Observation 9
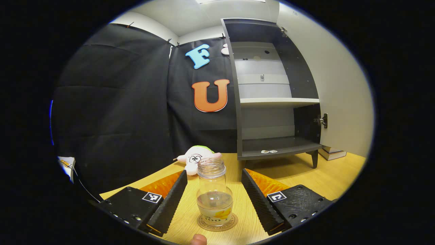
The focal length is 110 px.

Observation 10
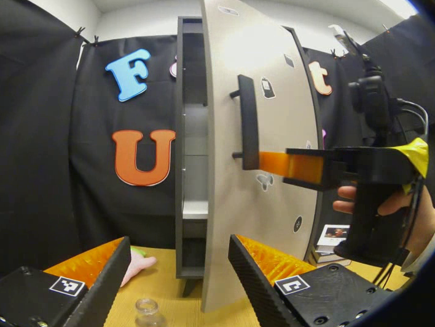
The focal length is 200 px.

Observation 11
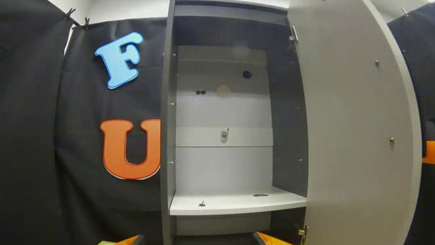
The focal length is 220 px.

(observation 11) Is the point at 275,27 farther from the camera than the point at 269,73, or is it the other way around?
the point at 269,73

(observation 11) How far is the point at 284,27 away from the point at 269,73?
0.233 m

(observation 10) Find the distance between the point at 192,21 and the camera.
0.447 m

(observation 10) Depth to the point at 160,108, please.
0.888 m

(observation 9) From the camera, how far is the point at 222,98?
0.786 m

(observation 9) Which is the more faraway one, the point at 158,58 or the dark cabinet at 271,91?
the point at 158,58

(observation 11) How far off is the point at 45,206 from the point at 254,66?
1.116 m

